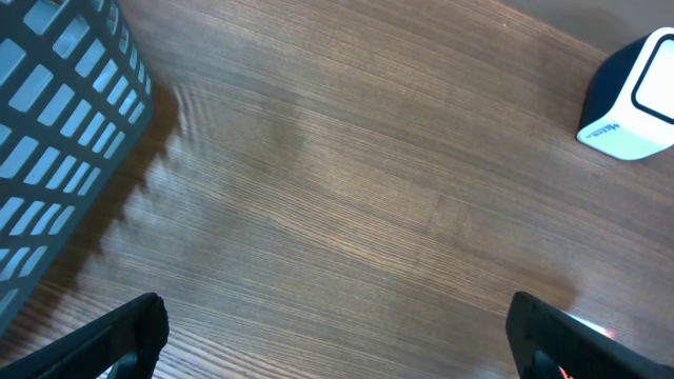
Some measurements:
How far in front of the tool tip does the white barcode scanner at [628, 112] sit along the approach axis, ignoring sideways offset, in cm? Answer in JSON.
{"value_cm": 30.1}
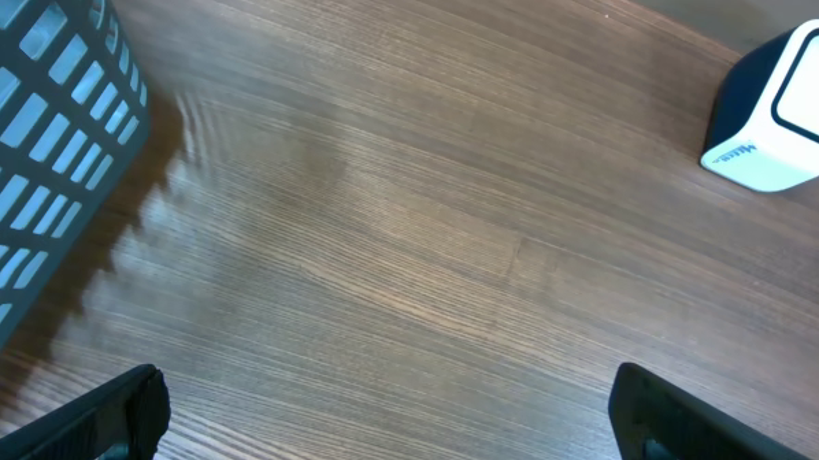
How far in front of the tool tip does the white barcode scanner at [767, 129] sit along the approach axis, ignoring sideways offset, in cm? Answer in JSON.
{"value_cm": 30.1}
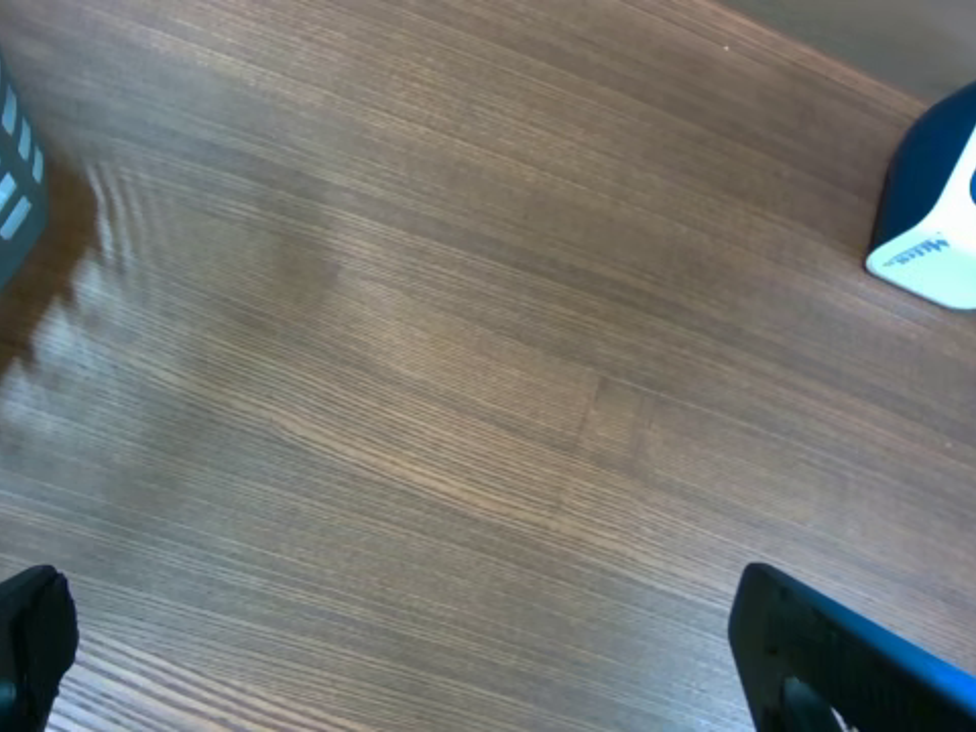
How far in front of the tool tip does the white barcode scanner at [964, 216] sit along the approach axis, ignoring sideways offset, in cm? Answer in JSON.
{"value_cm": 30.1}
